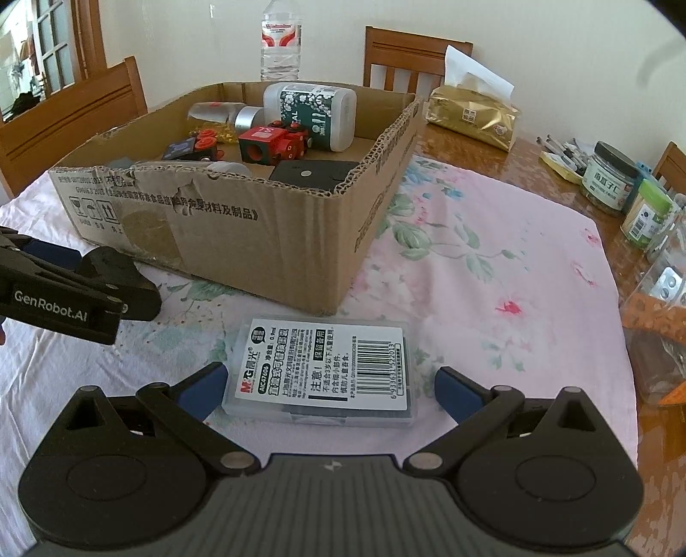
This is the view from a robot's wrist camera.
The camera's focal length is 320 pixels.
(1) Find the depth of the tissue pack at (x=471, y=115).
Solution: 36.7 cm.
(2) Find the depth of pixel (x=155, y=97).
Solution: 138.4 cm.
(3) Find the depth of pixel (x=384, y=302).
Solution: 18.5 cm.
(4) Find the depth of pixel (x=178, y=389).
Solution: 9.6 cm.
